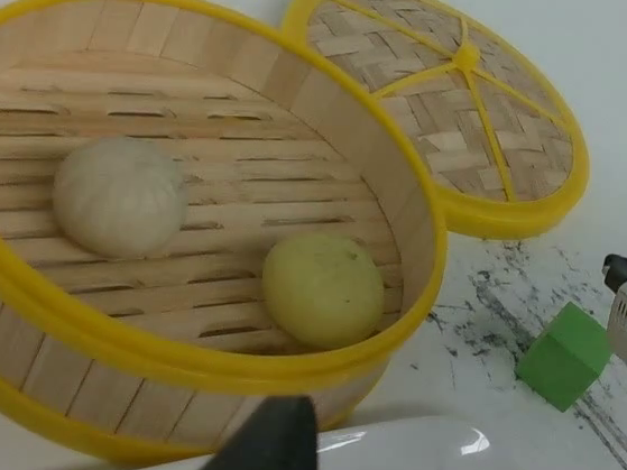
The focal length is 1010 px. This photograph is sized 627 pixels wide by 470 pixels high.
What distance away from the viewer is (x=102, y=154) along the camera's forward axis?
42.0 cm

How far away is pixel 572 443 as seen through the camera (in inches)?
19.74

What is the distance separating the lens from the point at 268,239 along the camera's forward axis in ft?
1.543

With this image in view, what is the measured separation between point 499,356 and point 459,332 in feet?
0.082

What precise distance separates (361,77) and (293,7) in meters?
0.073

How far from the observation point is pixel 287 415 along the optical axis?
10.9cm

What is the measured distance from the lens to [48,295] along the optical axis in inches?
14.26

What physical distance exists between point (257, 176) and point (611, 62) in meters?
0.440

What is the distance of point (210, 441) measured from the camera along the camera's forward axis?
402 mm

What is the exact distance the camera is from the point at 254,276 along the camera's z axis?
0.452 meters

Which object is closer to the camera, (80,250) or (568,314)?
(80,250)

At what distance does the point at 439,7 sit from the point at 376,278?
0.330 m

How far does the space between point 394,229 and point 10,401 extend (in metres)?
0.196

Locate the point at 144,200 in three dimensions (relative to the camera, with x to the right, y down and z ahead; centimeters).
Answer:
(-6.7, -1.4, 41.7)

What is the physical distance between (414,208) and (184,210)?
115 millimetres

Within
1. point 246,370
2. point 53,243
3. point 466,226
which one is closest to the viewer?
point 246,370

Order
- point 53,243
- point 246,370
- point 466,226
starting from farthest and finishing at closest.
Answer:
point 466,226 → point 53,243 → point 246,370

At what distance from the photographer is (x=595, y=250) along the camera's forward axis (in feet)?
2.045

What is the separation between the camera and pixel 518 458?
482mm

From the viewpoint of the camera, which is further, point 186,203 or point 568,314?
point 568,314

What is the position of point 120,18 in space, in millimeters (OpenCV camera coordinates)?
(-91, -104, 500)

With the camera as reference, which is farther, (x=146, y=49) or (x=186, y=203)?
(x=146, y=49)

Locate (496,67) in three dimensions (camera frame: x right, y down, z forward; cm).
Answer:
(12.2, -11.3, 66.9)
